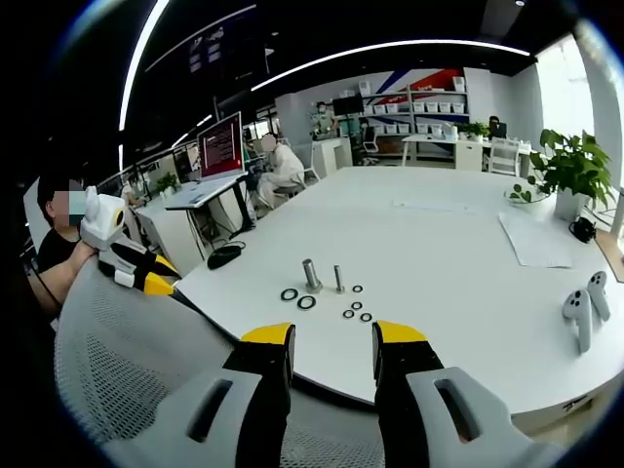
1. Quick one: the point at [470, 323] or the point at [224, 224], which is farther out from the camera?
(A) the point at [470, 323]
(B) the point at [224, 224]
B
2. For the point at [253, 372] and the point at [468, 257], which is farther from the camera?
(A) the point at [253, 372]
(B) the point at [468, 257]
B
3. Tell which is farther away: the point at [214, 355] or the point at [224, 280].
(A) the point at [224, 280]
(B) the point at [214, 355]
A
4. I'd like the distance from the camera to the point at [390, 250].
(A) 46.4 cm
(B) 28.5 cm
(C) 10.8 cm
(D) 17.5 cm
A
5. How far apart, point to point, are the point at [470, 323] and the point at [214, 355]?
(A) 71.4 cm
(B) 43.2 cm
B
